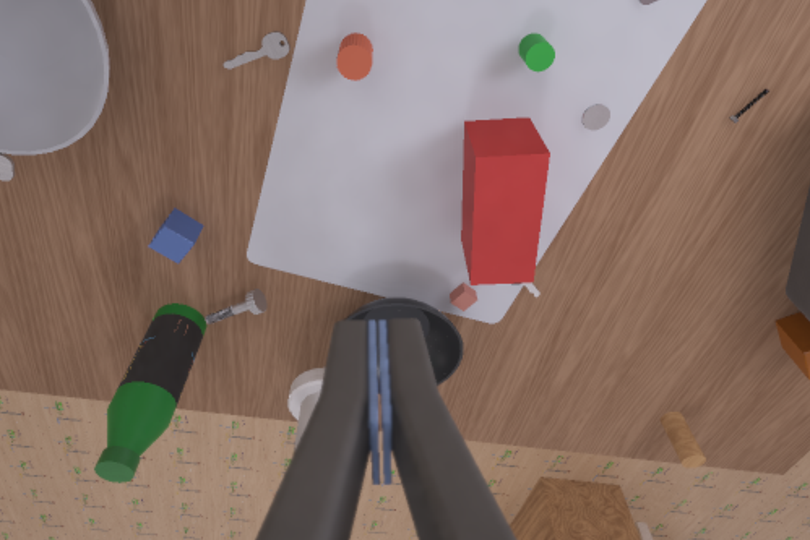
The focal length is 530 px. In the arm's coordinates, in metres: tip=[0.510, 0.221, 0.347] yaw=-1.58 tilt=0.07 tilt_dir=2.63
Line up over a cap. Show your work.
Cap: at (354, 57)
Spot straight below the gripper: (381, 38)
Offset right in the image ~ -0.018 m
Offset up in the image ~ -0.004 m
Image right, in the arm's axes = (cos(yaw), sin(yaw)) = (cos(-1.58), sin(-1.58)) = (-0.009, -1.000)
Image up, in the arm's axes = (-sin(yaw), cos(yaw)) = (1.000, -0.009)
Move = offset right * image right + offset up * image up = -0.018 * (-0.009, -1.000) + (-0.004) * (1.000, -0.009) = (-0.004, 0.018) m
Target = tip + move = (0.510, 0.221) + (-0.004, 0.018) = (0.506, 0.239) m
Distance to move = sqrt((-0.004)**2 + 0.018**2) = 0.018 m
Lined up already (within 0.02 m)? 0.018 < 0.02, so yes
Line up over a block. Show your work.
Block: at (502, 200)
Spot straight below the gripper: (381, 38)
Offset right in the image ~ 0.087 m
Offset up in the image ~ -0.100 m
Image right, in the arm's axes = (cos(yaw), sin(yaw)) = (cos(-1.58), sin(-1.58)) = (-0.009, -1.000)
Image up, in the arm's axes = (-sin(yaw), cos(yaw)) = (1.000, -0.009)
Move = offset right * image right + offset up * image up = 0.087 * (-0.009, -1.000) + (-0.100) * (1.000, -0.009) = (-0.101, -0.086) m
Target = tip + move = (0.510, 0.221) + (-0.101, -0.086) = (0.409, 0.135) m
Distance to move = sqrt((-0.101)**2 + (-0.086)**2) = 0.133 m
Lined up already (within 0.02 m)? 0.133 >= 0.02, so no
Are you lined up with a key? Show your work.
Key: at (267, 49)
Spot straight below the gripper: (381, 38)
Offset right in the image ~ -0.083 m
Offset up in the image ~ -0.006 m
Image right, in the arm's axes = (cos(yaw), sin(yaw)) = (cos(-1.58), sin(-1.58)) = (-0.009, -1.000)
Image up, in the arm's axes = (-sin(yaw), cos(yaw)) = (1.000, -0.009)
Move = offset right * image right + offset up * image up = -0.083 * (-0.009, -1.000) + (-0.006) * (1.000, -0.009) = (-0.005, 0.083) m
Target = tip + move = (0.510, 0.221) + (-0.005, 0.083) = (0.505, 0.304) m
Distance to move = sqrt((-0.005)**2 + 0.083**2) = 0.083 m
Lined up (within 0.02 m)? 0.083 >= 0.02, so no
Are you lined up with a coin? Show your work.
Coin: at (596, 117)
Spot straight below the gripper: (381, 38)
Offset right in the image ~ 0.168 m
Offset up in the image ~ -0.063 m
Image right, in the arm's axes = (cos(yaw), sin(yaw)) = (cos(-1.58), sin(-1.58)) = (-0.009, -1.000)
Image up, in the arm's axes = (-sin(yaw), cos(yaw)) = (1.000, -0.009)
Move = offset right * image right + offset up * image up = 0.168 * (-0.009, -1.000) + (-0.063) * (1.000, -0.009) = (-0.065, -0.167) m
Target = tip + move = (0.510, 0.221) + (-0.065, -0.167) = (0.445, 0.054) m
Distance to move = sqrt((-0.065)**2 + (-0.167)**2) = 0.179 m
Lined up (within 0.02 m)? 0.179 >= 0.02, so no
